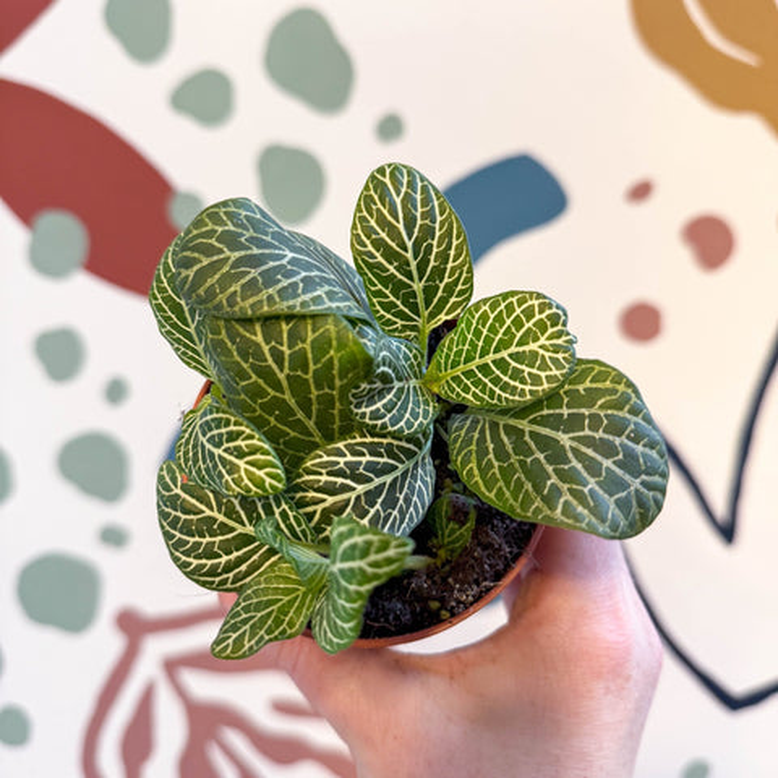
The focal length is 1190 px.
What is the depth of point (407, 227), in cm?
29.0
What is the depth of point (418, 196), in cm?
29.0
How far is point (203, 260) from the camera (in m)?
0.267
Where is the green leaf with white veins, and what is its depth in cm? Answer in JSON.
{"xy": [568, 456], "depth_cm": 28.3}
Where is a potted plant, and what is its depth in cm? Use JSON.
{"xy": [375, 417], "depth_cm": 27.2}
